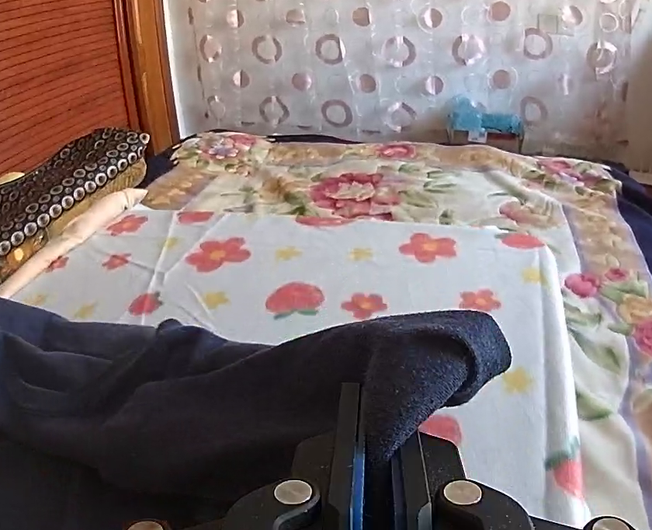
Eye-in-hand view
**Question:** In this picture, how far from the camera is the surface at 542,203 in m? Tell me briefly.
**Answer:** About 1.09 metres from the camera.

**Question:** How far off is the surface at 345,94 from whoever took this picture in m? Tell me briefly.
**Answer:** Estimated at 2.12 metres.

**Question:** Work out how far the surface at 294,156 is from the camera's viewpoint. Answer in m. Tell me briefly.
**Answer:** Somewhere near 1.46 metres.

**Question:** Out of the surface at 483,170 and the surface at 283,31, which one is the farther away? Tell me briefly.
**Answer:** The surface at 283,31 is farther.

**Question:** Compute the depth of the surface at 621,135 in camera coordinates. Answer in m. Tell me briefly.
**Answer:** It's about 1.77 metres away.

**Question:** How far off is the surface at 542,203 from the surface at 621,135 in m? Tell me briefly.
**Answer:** ~1.10 metres

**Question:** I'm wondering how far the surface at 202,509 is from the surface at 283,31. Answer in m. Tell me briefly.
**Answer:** Looks like 2.23 metres.

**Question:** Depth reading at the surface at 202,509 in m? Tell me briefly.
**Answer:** Close to 0.16 metres.

